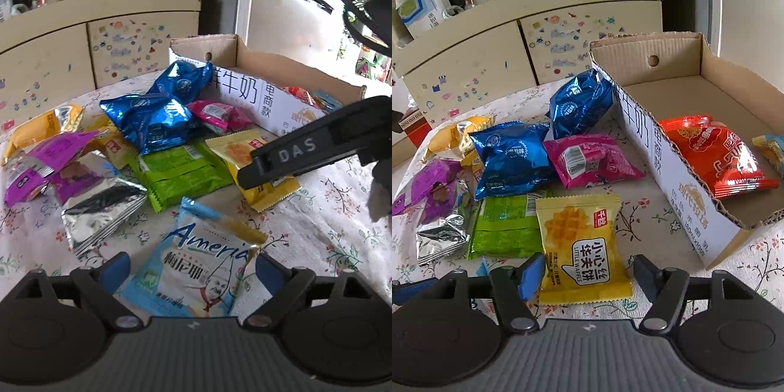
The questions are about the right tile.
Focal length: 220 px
(1) How far off is the cream cabinet near (482, 60) from whoever took this picture, in centimeters?
Solution: ~32.8cm
(2) Is the spot at (691, 158) nearer to the camera than the spot at (443, 153), or the other way round?
Solution: the spot at (691, 158)
(3) What distance is the table near (651, 238) from the camera at, in centimeters?
Solution: ~17.0cm
